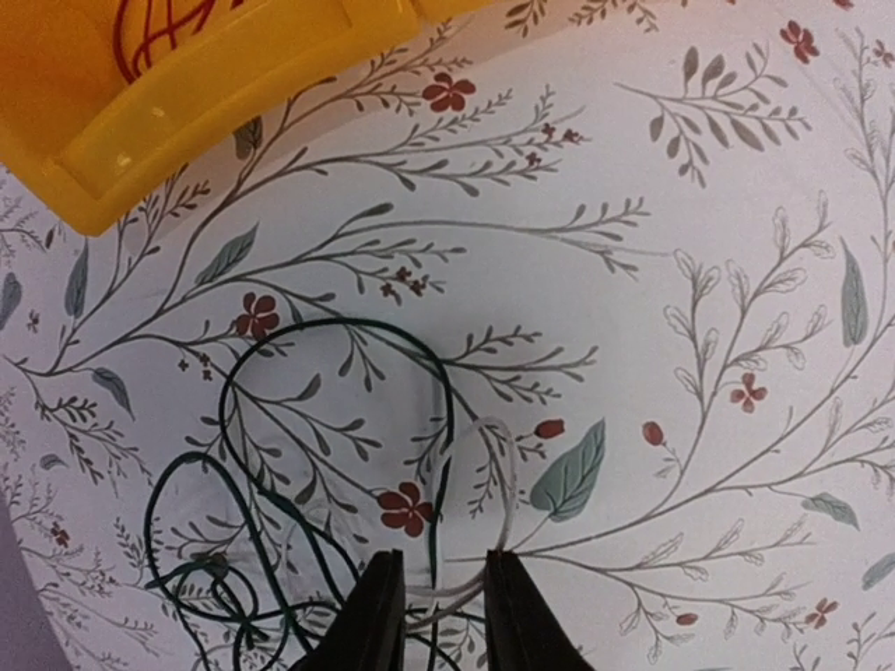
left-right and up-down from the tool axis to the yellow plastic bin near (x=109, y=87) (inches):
left by 4.9, up by 4.4
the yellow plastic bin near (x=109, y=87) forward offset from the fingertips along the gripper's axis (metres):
0.095
